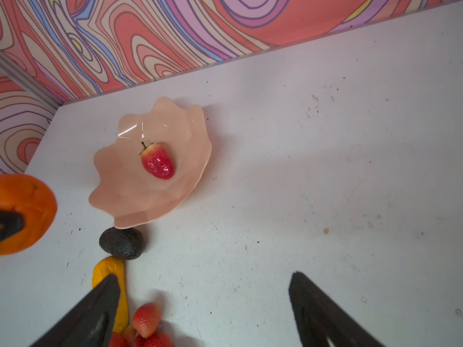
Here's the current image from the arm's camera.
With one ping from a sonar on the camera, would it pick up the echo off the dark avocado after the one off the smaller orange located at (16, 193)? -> Yes
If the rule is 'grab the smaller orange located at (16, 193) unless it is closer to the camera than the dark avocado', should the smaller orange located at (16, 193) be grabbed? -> No
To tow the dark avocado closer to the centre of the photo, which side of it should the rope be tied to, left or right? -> Right
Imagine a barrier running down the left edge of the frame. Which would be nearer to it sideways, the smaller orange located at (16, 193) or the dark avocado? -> The smaller orange
